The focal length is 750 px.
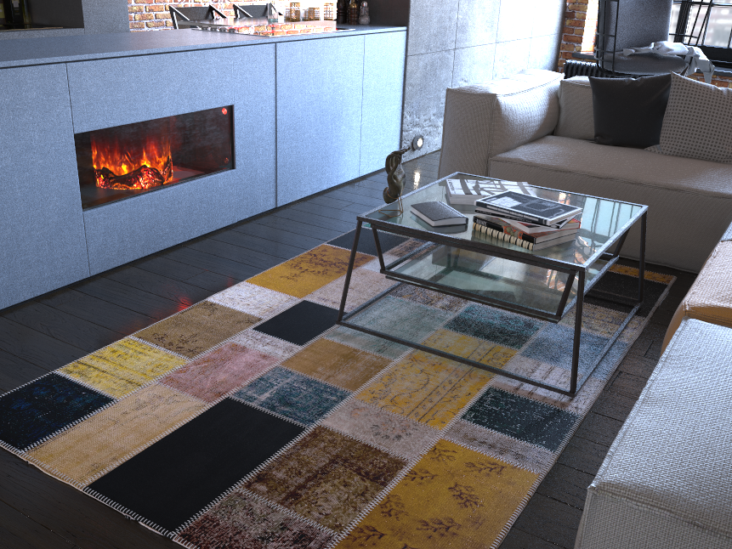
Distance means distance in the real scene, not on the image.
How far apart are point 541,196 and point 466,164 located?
0.90m

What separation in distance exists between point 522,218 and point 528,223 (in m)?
0.02

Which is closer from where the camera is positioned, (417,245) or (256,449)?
(256,449)

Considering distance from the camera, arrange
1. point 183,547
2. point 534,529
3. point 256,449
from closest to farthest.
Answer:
point 183,547 < point 534,529 < point 256,449

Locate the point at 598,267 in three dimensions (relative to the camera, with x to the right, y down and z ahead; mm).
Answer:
(840, -25, 2741)

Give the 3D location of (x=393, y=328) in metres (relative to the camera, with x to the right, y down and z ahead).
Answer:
(0.09, 0.19, 2.63)

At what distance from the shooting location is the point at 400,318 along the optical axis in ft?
8.88

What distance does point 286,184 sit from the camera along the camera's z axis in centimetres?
391

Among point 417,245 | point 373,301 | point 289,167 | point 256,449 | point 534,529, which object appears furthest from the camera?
point 289,167

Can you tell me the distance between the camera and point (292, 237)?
3500 millimetres

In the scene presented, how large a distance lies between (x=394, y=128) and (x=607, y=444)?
3.08 m

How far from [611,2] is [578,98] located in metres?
1.39

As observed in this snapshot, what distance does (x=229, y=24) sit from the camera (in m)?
5.68

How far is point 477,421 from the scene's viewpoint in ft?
6.89

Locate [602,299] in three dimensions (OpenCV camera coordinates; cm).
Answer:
(92, 10, 294)

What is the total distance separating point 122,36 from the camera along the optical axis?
3.38 m

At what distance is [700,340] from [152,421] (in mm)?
1422

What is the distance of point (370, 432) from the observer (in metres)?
2.03

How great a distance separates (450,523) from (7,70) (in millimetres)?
1977

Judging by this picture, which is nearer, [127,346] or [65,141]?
[127,346]

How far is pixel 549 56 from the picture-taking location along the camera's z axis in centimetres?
686

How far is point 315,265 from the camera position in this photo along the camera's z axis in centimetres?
315
